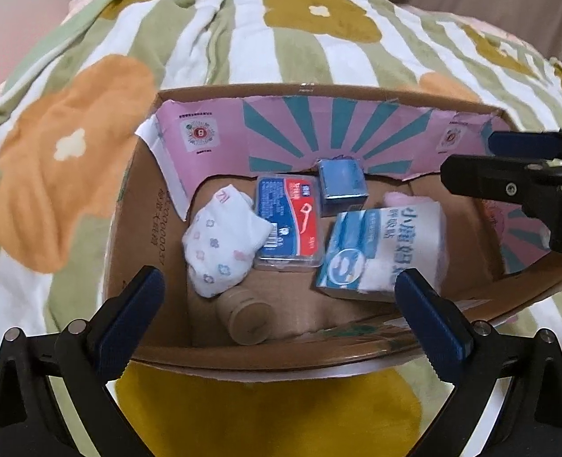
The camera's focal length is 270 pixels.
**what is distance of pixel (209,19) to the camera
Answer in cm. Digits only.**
35.8

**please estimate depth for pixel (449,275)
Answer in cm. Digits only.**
21.7

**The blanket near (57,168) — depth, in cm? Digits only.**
21.3

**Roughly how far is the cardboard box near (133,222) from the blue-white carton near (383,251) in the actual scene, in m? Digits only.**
0.158

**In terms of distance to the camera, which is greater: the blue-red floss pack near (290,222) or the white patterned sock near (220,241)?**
blue-red floss pack

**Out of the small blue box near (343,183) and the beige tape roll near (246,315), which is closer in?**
beige tape roll

